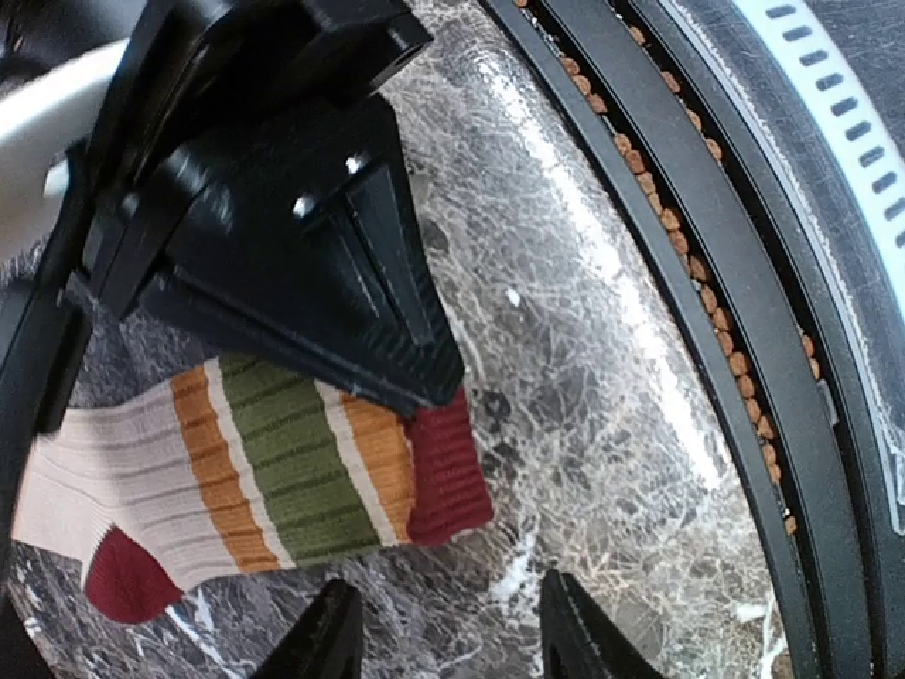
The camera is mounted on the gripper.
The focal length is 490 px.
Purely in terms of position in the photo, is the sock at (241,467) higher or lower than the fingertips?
Higher.

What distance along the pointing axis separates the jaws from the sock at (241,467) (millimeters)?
58

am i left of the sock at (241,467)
No.

